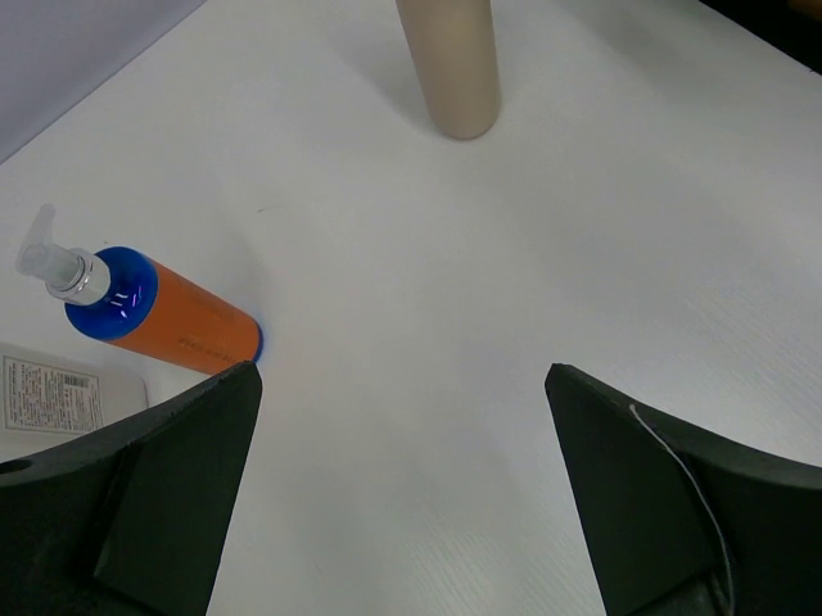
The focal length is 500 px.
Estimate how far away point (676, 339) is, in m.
0.33
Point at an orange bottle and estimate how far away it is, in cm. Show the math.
Location: (126, 300)
Endpoints: (117, 345), (159, 264)
Size in pixels = √((159 − 117)² + (345 − 264)²) = 91 px
Real size ≈ 5.2 cm
Distance from the camera = focal length × real size ÷ size in pixels = 500 × 5.2 ÷ 91 = 28.6 cm
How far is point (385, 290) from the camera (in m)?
0.39
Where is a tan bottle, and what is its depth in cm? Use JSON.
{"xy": [450, 32], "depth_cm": 31.8}
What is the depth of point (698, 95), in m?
0.38
